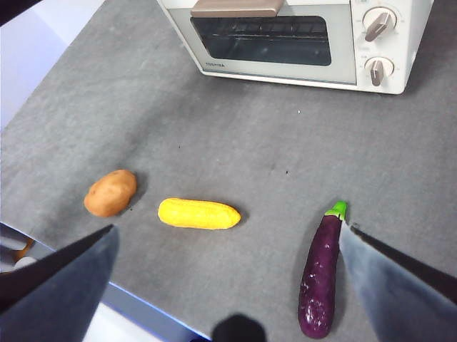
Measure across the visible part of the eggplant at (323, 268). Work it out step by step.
True size ≈ 3.4 cm
Edge pixels: (305, 267), (335, 270)
Size in pixels = sqrt((335 - 305)^2 + (270 - 267)^2) = 30 px
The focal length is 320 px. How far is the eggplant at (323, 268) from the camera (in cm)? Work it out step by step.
Depth = focal length * true size / size in pixels = 320 * 3.4 / 30 = 36.3 cm
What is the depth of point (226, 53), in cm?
56.3
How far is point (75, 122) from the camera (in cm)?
73.8
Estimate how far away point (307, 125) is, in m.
0.518
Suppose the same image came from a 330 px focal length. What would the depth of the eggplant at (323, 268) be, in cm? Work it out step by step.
Depth = focal length * true size / size in pixels = 330 * 3.4 / 30 = 37.4 cm
